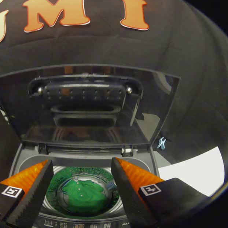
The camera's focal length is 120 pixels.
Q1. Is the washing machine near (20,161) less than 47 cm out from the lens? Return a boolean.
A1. true

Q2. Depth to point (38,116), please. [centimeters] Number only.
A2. 20.9

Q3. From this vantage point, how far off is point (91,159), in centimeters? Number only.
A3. 28.5

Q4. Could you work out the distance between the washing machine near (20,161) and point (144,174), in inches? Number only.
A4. 11.8

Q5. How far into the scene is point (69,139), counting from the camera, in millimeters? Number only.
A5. 264

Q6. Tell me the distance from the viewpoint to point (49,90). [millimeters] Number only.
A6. 178

